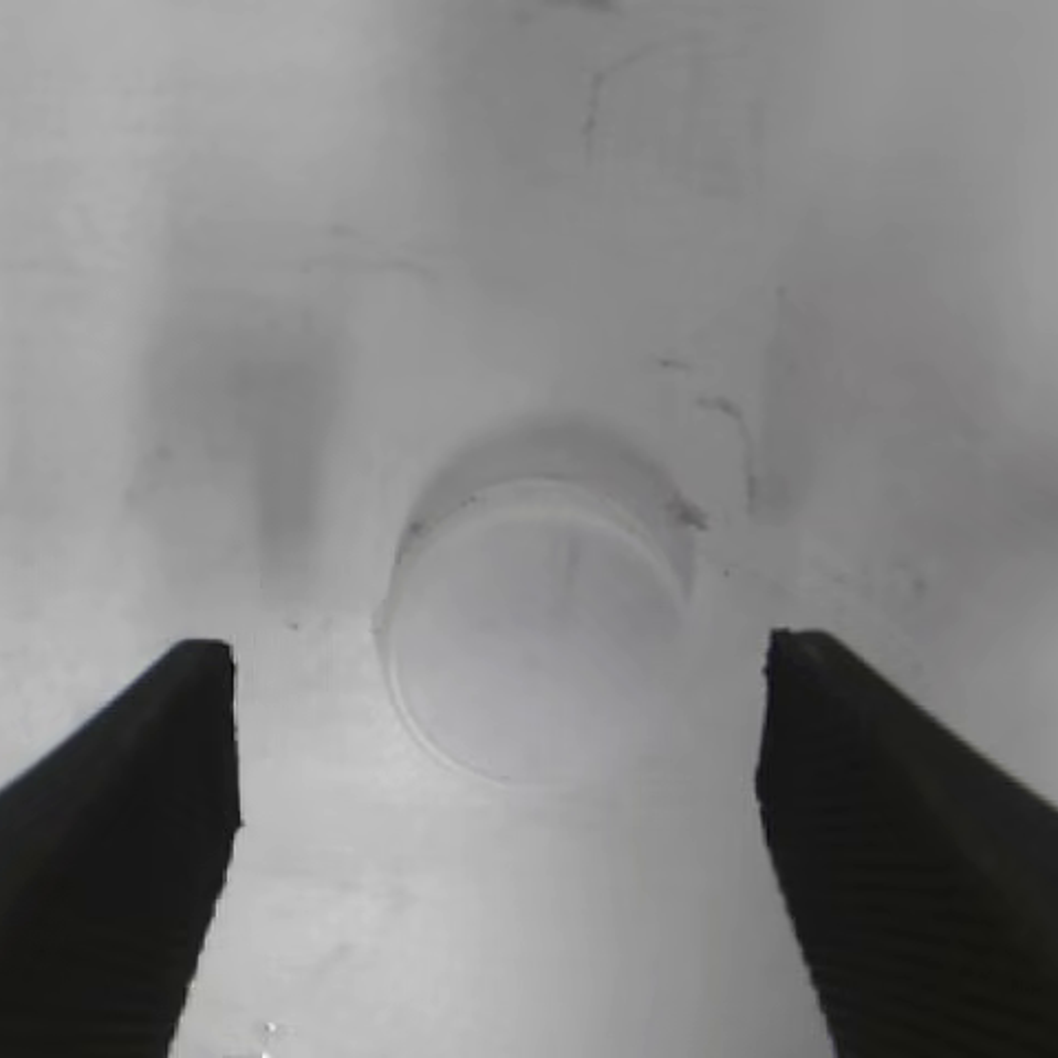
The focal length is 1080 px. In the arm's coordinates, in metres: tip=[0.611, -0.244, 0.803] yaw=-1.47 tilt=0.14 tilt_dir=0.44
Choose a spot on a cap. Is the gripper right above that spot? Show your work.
Cap: at (536, 631)
Going straight down, the gripper lands at: (508, 639)
Gap right in the image ≈ 0.004 m
Gap up in the image ≈ 0.001 m
Image right, in the arm's axes = (cos(yaw), sin(yaw)) = (cos(-1.47), sin(-1.47)) = (0.101, -0.995)
Image up, in the arm's axes = (-sin(yaw), cos(yaw)) = (0.995, 0.101)
Move = gap right · image right + gap up · image up = 0.004 · (0.101, -0.995) + 0.001 · (0.995, 0.101) = (0.001, -0.004) m
New position = tip + move = (0.611, -0.244) + (0.001, -0.004) = (0.612, -0.248) m
Length of the move = √(0.001² + (-0.004)²) = 0.004 m
Lined up (within 0.02 m)? 0.004 < 0.02, so yes
